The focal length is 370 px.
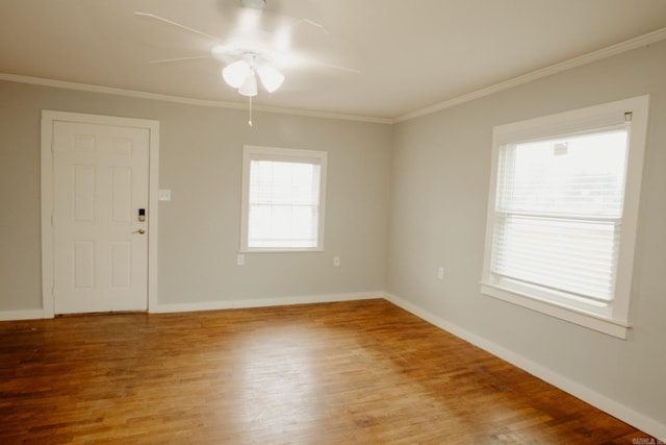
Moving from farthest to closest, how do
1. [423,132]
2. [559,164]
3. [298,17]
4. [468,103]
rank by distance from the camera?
[423,132]
[468,103]
[559,164]
[298,17]

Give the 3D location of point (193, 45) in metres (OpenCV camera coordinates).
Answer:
(-1.00, -1.26, 2.66)

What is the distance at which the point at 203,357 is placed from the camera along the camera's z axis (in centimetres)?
309

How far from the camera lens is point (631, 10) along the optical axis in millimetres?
1994

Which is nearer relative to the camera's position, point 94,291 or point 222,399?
point 222,399

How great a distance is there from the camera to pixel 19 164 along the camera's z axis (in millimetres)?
3684

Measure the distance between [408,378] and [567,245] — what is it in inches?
61.7

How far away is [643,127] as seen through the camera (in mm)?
2301

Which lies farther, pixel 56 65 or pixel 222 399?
pixel 56 65

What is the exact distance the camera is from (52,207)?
12.5 feet

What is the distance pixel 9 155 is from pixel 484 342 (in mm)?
4909

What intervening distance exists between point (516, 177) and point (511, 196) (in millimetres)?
167

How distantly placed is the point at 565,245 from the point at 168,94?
4026 mm

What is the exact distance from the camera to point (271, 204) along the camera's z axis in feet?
15.1

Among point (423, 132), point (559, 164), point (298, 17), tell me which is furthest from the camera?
point (423, 132)

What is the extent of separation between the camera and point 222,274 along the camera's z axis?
442 cm

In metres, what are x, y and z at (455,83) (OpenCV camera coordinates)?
(1.10, -1.25, 3.37)

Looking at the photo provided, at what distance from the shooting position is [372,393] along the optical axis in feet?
8.63

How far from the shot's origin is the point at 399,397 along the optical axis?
2.58 m

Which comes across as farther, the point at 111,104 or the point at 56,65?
the point at 111,104

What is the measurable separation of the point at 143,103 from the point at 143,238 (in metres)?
1.45

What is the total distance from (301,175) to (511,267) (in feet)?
8.61

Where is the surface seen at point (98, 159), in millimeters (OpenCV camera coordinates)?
(-2468, -657, 3924)
